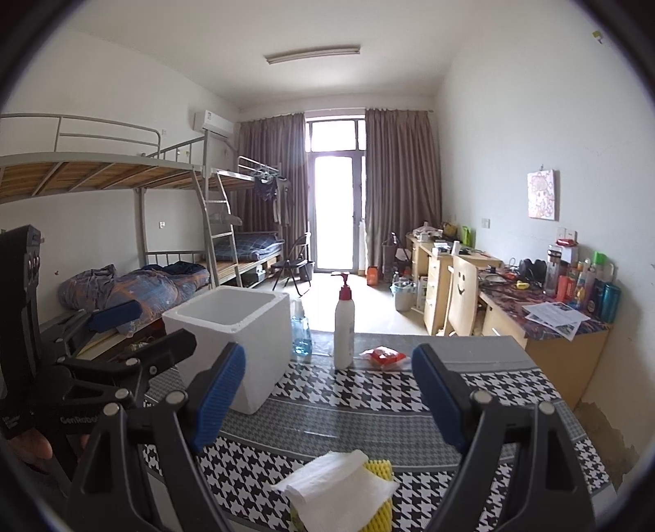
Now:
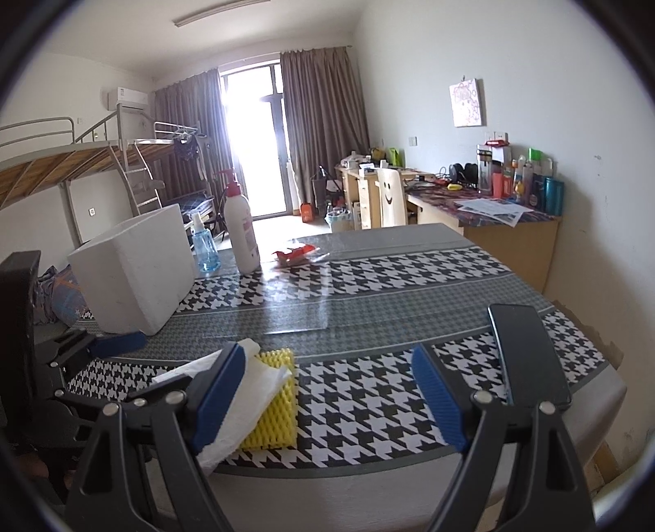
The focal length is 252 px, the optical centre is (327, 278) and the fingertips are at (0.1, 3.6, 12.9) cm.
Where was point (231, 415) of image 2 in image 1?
[348, 511]
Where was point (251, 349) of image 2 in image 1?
[362, 461]
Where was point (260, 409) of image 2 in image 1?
[373, 512]
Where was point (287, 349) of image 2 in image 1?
[387, 459]
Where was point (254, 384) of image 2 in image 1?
[364, 490]
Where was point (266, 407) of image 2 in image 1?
[376, 510]
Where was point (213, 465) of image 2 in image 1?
out of view
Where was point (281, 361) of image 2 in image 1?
[383, 470]
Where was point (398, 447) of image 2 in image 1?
out of view
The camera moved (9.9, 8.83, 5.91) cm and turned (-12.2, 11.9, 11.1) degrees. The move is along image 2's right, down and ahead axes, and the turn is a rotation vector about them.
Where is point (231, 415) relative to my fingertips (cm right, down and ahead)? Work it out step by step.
In image 1: (348, 511)
Lens distortion: too large to triangulate
Estimated depth ≈ 16.3 cm
Right of the camera ≈ -7.4 cm
Down from the camera ≈ 10.5 cm
From the fingertips = (right, down, depth) − fingertips = (-7.4, 10.5, 16.3) − (0.1, 3.6, 12.9) = (-7.5, 6.9, 3.4) cm
Between the fingers? no
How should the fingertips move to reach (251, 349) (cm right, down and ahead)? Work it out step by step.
In image 1: (362, 461)
Lens distortion: too large to triangulate
Estimated depth ≈ 23.6 cm
Right of the camera ≈ -7.6 cm
Down from the camera ≈ 7.0 cm
From the fingertips = (right, down, depth) − fingertips = (-7.6, 7.0, 23.6) − (0.1, 3.6, 12.9) = (-7.7, 3.4, 10.7) cm
Between the fingers? no
